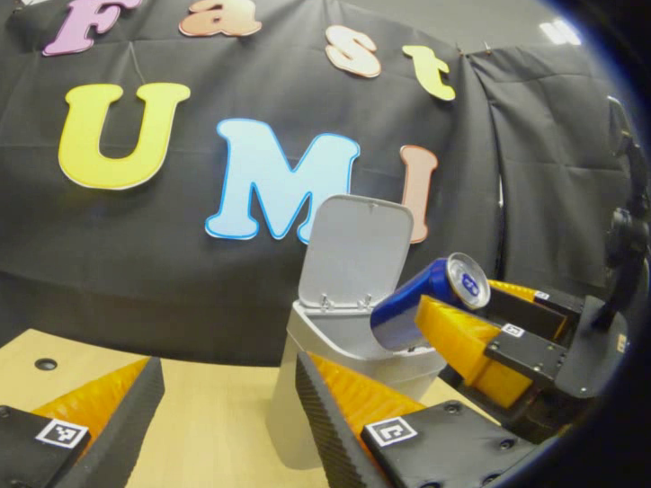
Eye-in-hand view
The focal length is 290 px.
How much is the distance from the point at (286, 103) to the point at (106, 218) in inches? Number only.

23.4

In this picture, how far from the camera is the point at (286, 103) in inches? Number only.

27.7

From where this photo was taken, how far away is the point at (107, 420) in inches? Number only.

2.4

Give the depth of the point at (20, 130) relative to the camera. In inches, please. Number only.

15.2

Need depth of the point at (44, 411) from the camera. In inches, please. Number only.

1.9

